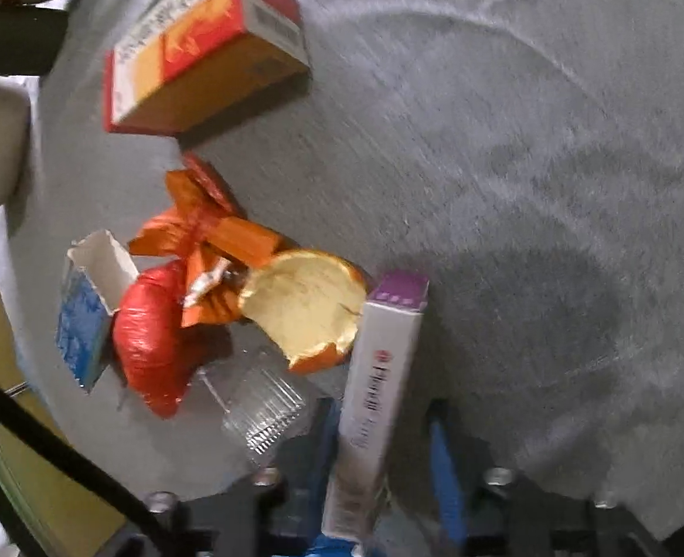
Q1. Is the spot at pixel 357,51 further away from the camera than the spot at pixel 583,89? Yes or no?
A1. Yes

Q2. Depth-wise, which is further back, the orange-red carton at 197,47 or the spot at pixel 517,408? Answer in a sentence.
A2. Between the spot at pixel 517,408 and the orange-red carton at 197,47, the one that lies farther from the camera is the spot at pixel 517,408.

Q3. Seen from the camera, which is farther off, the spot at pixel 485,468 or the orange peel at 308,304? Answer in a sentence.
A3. Comparing how far the spot at pixel 485,468 and the orange peel at 308,304 are from the camera, the farther is the orange peel at 308,304.

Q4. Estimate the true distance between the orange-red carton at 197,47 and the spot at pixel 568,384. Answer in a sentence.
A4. Measured point to point, the orange-red carton at 197,47 and the spot at pixel 568,384 are 18.9 centimeters apart.

